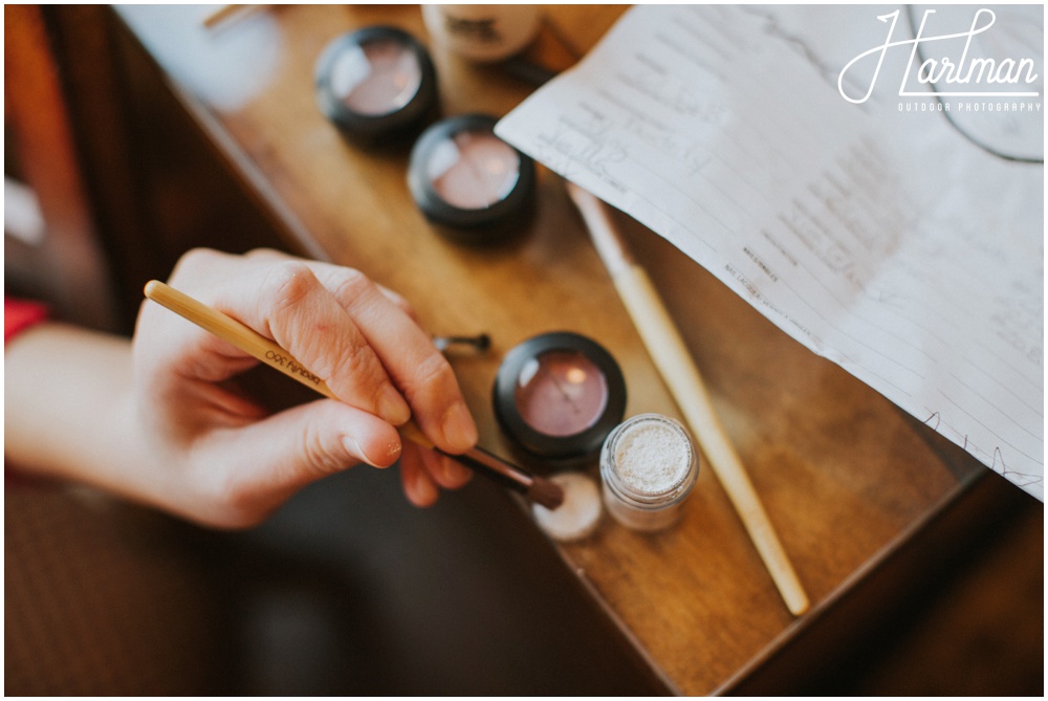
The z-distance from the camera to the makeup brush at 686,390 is 29.1 cm.
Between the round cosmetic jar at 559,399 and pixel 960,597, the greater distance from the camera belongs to pixel 960,597.
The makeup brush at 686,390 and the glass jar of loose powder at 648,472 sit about 3.5 cm from each other.
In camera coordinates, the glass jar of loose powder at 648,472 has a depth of 26.7 cm.
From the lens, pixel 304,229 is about 31.2 cm away.
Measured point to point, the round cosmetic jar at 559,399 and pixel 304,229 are 9.6 cm apart.
